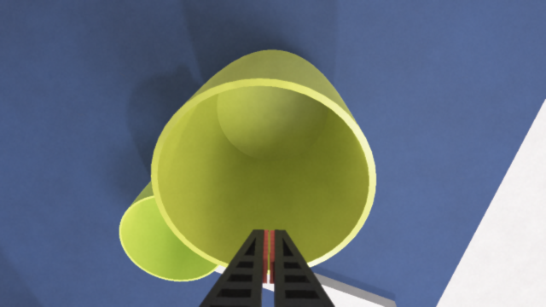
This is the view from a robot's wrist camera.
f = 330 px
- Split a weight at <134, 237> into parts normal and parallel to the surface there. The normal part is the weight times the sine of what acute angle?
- roughly 1°
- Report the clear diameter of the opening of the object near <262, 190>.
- roughly 11.3 cm
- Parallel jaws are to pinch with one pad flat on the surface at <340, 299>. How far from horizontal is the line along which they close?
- roughly 90°
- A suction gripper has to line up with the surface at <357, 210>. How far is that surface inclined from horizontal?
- roughly 90°
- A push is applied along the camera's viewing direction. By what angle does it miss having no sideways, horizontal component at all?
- roughly 25°
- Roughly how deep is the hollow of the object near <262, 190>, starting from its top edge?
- roughly 13.9 cm
